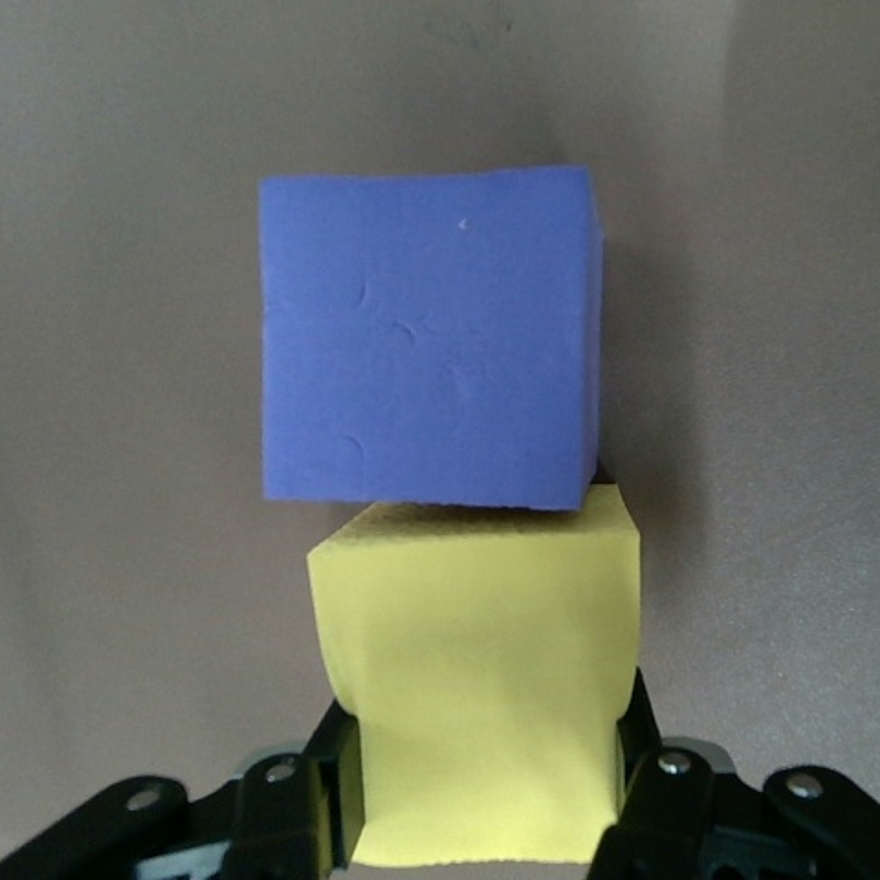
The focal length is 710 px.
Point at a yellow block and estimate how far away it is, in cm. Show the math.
Pixel: (477, 631)
Endpoints: (338, 694), (634, 670)
Span in pixels = √((634 - 338)² + (694 - 670)²) = 297 px
Real span ≈ 5.3 cm
Distance from the camera = focal length × real span / span in pixels = 710 × 5.3 / 297 = 12.7 cm
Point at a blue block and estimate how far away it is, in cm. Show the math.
Pixel: (433, 303)
Endpoints: (430, 176), (430, 501)
Span in pixels = 501 - 176 = 325 px
Real span ≈ 5.4 cm
Distance from the camera = focal length × real span / span in pixels = 710 × 5.4 / 325 = 11.8 cm
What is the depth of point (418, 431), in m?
0.121
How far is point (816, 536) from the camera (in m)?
0.181
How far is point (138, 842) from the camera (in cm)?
9.8
